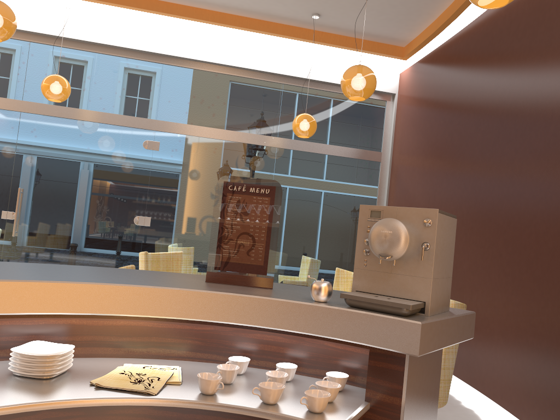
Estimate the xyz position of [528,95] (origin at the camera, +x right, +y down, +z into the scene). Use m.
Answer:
(2.07, -0.96, 4.05)

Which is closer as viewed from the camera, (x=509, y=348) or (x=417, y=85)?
(x=509, y=348)

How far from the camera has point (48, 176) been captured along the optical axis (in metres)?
6.10

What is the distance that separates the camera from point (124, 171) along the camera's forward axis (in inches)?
248

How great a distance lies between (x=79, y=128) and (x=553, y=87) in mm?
5271

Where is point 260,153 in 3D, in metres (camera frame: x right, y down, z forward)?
(-0.27, -0.78, 6.66)

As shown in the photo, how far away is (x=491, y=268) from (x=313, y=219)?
2862mm

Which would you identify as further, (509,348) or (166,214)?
(166,214)

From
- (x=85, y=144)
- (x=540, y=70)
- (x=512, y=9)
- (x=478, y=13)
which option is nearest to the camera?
(x=540, y=70)

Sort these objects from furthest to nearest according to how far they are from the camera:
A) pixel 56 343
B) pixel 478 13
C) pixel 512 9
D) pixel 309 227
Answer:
pixel 309 227 → pixel 478 13 → pixel 512 9 → pixel 56 343

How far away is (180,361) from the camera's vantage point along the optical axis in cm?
174

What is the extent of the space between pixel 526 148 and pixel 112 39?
502cm

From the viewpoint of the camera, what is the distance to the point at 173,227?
6393 millimetres

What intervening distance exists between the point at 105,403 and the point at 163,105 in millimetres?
5555

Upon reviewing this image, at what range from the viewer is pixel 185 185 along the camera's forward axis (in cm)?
644

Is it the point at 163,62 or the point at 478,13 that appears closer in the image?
the point at 478,13

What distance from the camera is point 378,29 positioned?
6111 millimetres

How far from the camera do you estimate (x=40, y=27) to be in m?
6.05

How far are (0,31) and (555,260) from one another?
4.25 m

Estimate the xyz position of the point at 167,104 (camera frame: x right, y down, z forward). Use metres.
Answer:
(-1.49, -1.39, 6.42)

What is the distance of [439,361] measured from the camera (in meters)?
1.76

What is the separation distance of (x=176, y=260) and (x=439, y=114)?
137 inches

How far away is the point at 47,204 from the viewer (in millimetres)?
6089
